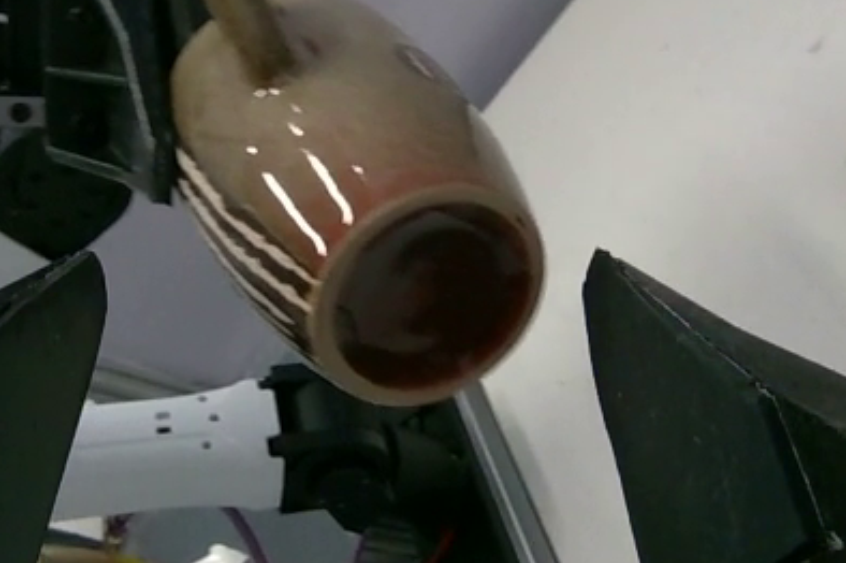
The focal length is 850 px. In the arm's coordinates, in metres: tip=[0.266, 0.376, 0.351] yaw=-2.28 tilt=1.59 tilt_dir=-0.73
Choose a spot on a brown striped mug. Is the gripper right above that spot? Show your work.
Brown striped mug: at (351, 192)
Where the gripper would land: (341, 271)
Error right in the image ≈ 0.020 m
Error up in the image ≈ -0.002 m
Image right, in the arm's axes = (cos(yaw), sin(yaw)) = (cos(-2.28), sin(-2.28)) = (-0.651, -0.759)
Image up, in the arm's axes = (-sin(yaw), cos(yaw)) = (0.759, -0.651)
Move = error right * image right + error up * image up = 0.020 * (-0.651, -0.759) + (-0.002) * (0.759, -0.651) = (-0.015, -0.014) m
Goal = tip + move = (0.266, 0.376) + (-0.015, -0.014) = (0.251, 0.362) m
Length of the move = sqrt((-0.015)^2 + (-0.014)^2) = 0.021 m
Lined up (within 0.02 m)? 0.021 >= 0.02, so no
